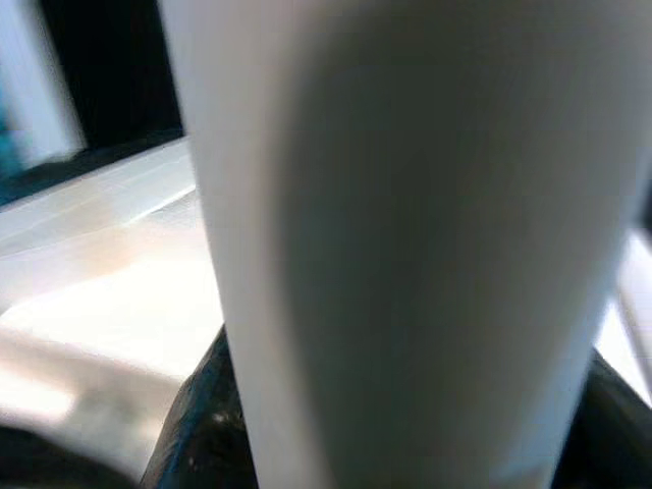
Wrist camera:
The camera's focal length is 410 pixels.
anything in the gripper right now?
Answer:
A pale, tapered object sits between the dark gripper parts, but whether it's firmly gripped isn't clear.
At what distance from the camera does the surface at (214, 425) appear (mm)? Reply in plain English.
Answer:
About 63 mm.
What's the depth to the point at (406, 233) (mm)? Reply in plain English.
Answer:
Estimated at 50 mm.
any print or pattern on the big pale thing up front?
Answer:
No print or pattern is visible, it looks plain and smooth with a dark shadow over it.
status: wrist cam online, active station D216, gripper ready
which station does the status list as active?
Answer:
The active station is D216.
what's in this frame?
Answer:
A blurry close-up of a smooth whitish-grey object that narrows toward the bottom, with dark gripper parts on both sides of it and a bright, glary surface behind.
